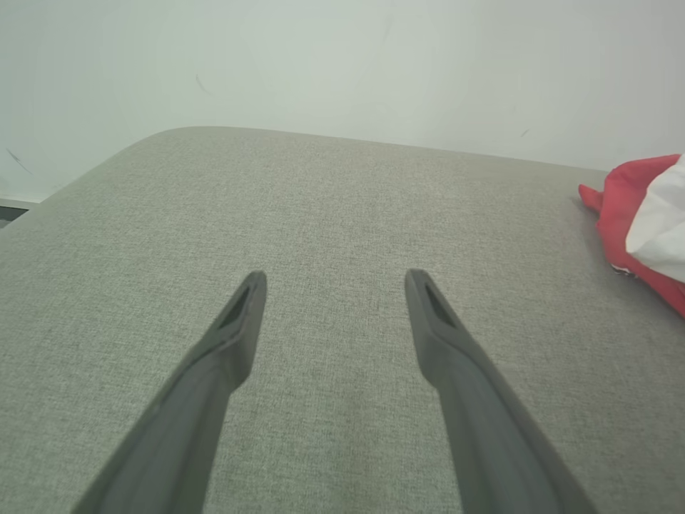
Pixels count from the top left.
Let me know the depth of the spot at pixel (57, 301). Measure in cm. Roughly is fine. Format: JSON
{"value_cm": 21}
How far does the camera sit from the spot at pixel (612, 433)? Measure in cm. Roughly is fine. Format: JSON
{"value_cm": 18}
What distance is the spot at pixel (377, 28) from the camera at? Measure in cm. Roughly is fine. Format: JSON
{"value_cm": 55}
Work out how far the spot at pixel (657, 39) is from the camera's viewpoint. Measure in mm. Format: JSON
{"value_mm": 527}
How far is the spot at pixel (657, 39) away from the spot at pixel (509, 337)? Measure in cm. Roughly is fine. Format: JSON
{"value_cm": 63}
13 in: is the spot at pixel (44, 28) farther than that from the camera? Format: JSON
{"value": true}
